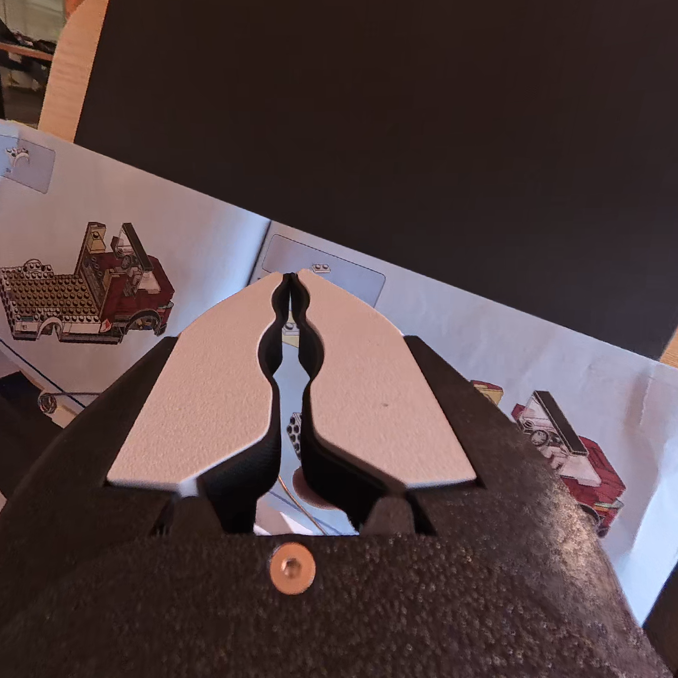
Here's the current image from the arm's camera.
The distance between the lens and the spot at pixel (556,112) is 144 millimetres.
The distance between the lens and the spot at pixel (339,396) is 81 millimetres.
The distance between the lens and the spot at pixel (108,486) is 62 millimetres.
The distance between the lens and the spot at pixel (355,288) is 164 millimetres.
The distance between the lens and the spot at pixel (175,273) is 166 millimetres.
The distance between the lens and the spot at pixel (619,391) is 156 millimetres.
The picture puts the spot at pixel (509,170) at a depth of 149 millimetres.
